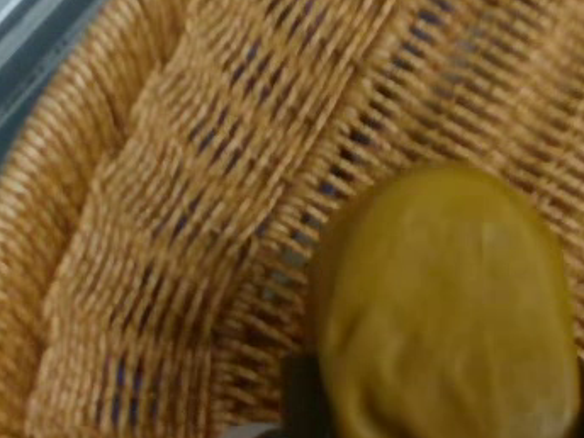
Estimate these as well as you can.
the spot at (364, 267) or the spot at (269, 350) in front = the spot at (364, 267)
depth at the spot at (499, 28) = 0.28 metres
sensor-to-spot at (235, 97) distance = 0.26 metres
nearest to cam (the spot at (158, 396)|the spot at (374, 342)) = the spot at (374, 342)
